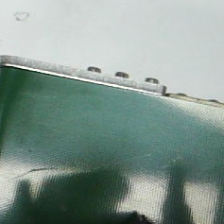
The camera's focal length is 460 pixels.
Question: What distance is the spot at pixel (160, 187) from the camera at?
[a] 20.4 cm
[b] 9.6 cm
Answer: [a]

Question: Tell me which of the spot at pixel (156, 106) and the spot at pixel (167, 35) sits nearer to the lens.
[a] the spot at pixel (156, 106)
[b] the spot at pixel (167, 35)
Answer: [a]

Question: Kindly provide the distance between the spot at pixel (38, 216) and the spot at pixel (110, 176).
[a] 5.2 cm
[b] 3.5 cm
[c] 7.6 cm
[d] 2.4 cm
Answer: [b]

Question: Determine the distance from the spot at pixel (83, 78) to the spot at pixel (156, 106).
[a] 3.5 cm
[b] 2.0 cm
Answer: [a]

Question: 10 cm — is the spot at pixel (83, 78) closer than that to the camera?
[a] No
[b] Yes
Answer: [a]

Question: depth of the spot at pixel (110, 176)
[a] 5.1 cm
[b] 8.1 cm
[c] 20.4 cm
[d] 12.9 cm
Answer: [c]

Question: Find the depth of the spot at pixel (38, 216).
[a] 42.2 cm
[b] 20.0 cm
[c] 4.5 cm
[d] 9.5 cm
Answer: [b]

